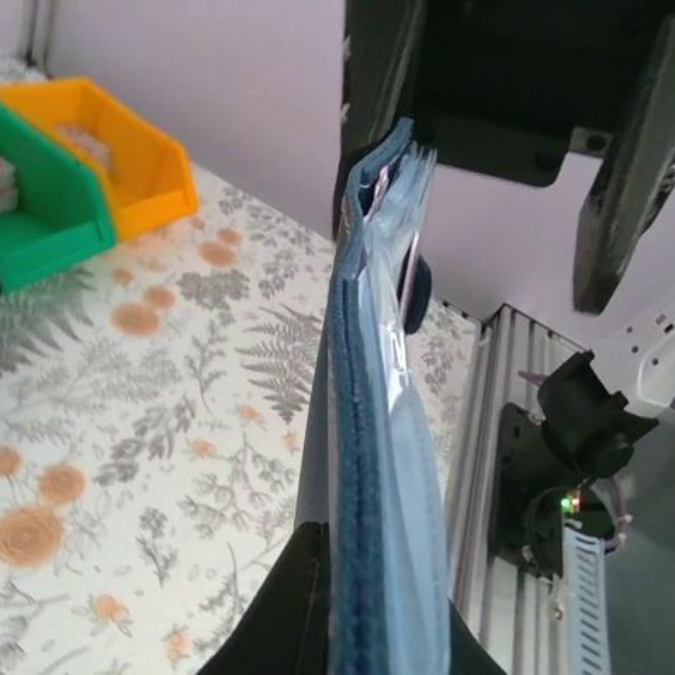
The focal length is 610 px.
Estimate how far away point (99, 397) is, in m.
0.46
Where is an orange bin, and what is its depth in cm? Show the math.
Position in the image: (146, 182)
Opposite edges: (51, 81), (173, 219)
Size in the image = √((173 − 51)² + (219 − 81)²) = 184 px
Real size ≈ 18.5 cm
Depth = focal length × real size / size in the image = 610 × 18.5 / 184 = 61.3 cm
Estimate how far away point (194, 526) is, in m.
0.42
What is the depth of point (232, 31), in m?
0.74
